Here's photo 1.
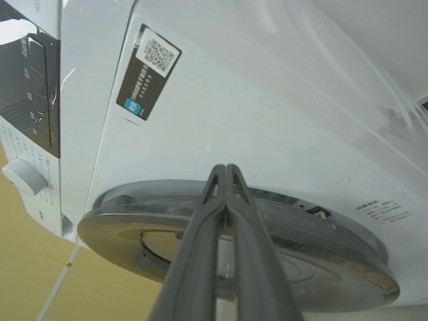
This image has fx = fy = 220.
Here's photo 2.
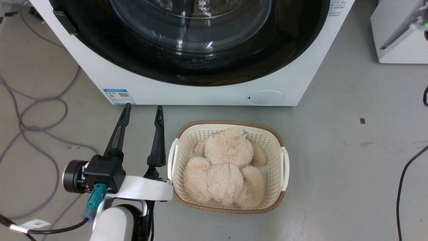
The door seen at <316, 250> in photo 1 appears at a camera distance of eighteen centimetres.
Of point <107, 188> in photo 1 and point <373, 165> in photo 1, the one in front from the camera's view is point <373, 165> in photo 1.
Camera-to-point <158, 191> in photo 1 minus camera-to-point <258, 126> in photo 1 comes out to nine centimetres.
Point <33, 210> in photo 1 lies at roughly forty-seven centimetres from the camera.
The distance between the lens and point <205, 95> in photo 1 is fifteen centimetres.
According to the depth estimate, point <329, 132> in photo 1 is fifteen centimetres from the camera.
